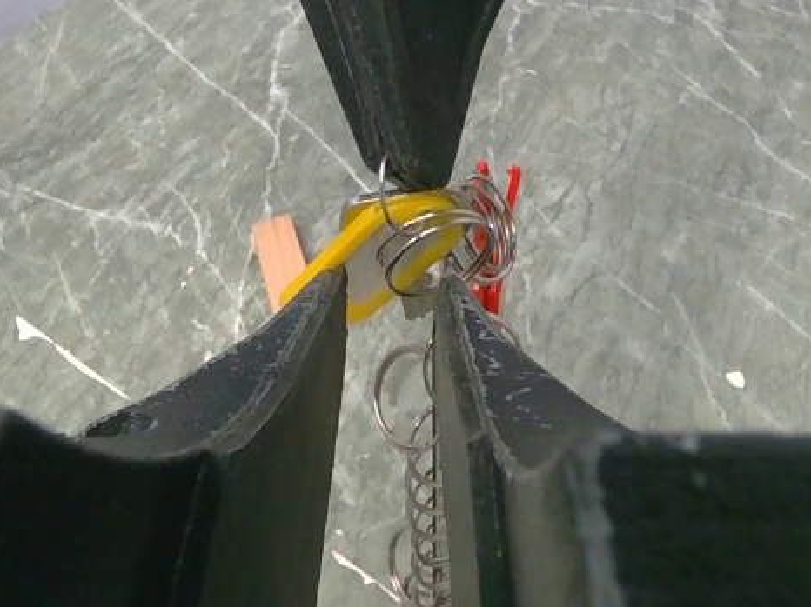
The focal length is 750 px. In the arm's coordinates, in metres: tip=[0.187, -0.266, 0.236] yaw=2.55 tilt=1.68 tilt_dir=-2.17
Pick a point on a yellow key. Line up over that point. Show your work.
Yellow key: at (369, 242)
Going straight down, the gripper lands at: (390, 287)
Offset right in the picture ≈ -0.002 m
Offset up in the picture ≈ 0.001 m
Picture right, in the arm's axes = (cos(yaw), sin(yaw)) = (cos(2.55), sin(2.55)) = (-0.830, 0.558)
Picture up, in the arm's axes = (-sin(yaw), cos(yaw)) = (-0.558, -0.830)
Move = offset right × picture right + offset up × picture up = -0.002 × (-0.830, 0.558) + 0.001 × (-0.558, -0.830) = (0.001, -0.002) m
Target = tip + move = (0.187, -0.266) + (0.001, -0.002) = (0.188, -0.268) m
Distance to move = √(0.001² + (-0.002)²) = 0.002 m
Already lined up (within 0.02 m)? 0.002 < 0.02, so yes
